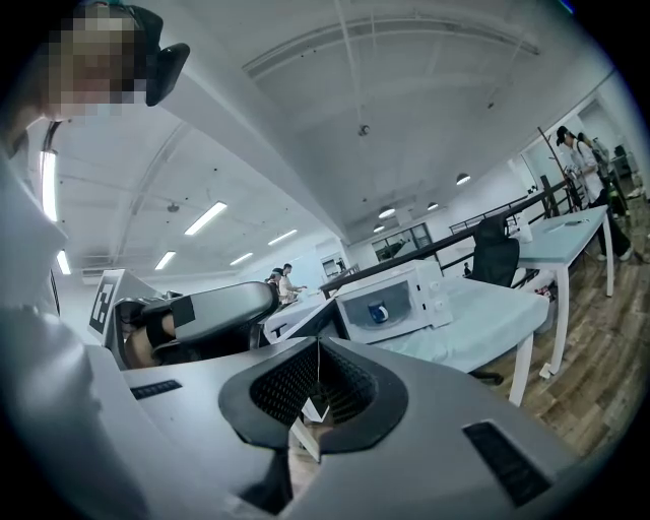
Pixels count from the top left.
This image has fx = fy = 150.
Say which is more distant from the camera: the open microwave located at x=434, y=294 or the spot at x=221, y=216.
The spot at x=221, y=216.
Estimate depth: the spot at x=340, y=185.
3.85 meters.
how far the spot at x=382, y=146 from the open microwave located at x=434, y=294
3.67 meters.
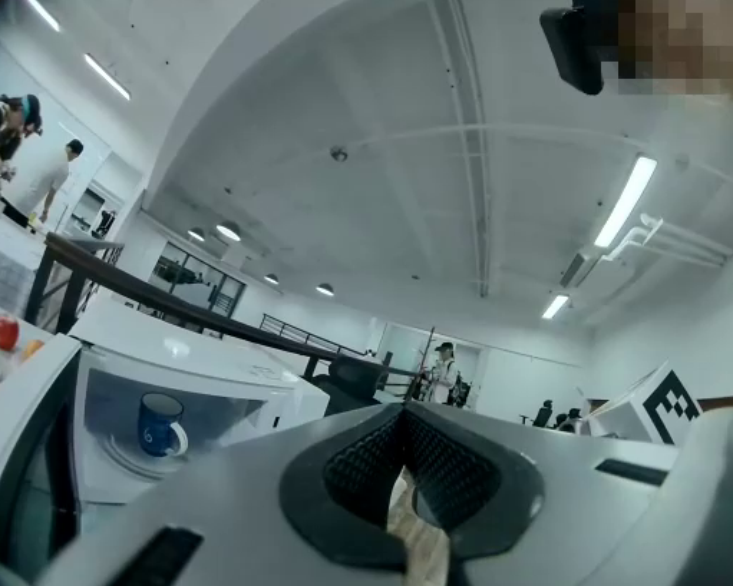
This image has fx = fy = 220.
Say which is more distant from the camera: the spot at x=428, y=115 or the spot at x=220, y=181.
The spot at x=220, y=181.
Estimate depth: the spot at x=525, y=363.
4.08 meters.
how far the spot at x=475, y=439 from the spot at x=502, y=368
5.51 meters.
